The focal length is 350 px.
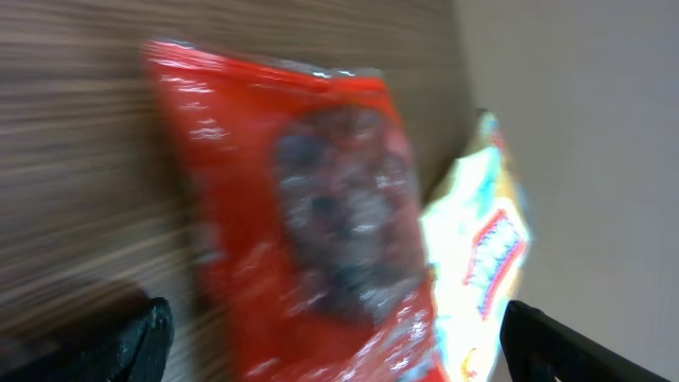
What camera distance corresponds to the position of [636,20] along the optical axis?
0.976 ft

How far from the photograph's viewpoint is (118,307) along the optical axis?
0.093m

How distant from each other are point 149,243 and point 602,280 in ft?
1.442

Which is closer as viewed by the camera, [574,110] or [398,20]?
[398,20]

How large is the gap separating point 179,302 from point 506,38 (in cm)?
38.0

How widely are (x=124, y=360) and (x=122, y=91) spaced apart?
7.2 cm

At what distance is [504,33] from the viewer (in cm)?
34.8

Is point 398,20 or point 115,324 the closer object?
point 115,324

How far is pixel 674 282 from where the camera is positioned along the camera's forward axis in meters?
0.334

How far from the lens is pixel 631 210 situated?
0.336m

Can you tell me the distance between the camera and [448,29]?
0.348m

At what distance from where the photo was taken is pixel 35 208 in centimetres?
8.2

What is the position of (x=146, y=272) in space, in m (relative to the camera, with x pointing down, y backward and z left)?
(0.024, -0.100, 0.055)

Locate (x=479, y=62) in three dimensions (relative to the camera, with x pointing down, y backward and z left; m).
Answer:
(-0.137, -0.366, -0.153)

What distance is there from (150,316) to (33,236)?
0.033 metres

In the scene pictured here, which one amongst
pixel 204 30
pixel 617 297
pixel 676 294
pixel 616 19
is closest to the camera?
pixel 204 30

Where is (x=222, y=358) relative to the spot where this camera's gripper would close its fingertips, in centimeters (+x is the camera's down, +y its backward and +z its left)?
(2.2, -2.0, 3.8)

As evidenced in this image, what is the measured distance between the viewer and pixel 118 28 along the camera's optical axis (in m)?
0.101

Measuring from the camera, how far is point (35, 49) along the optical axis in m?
0.085

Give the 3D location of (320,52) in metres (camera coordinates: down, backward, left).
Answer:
(-0.071, -0.177, 0.008)

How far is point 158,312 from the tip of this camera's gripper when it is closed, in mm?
46

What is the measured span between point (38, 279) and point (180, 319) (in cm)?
3.9

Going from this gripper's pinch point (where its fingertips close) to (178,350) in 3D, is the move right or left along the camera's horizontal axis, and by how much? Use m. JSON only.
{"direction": "left", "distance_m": 0.048}

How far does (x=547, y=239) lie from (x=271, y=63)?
37.2 cm

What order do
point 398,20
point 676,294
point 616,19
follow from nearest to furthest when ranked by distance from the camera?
1. point 398,20
2. point 616,19
3. point 676,294

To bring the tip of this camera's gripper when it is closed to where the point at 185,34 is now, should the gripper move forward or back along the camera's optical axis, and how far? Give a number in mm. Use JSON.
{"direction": "forward", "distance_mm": 23}
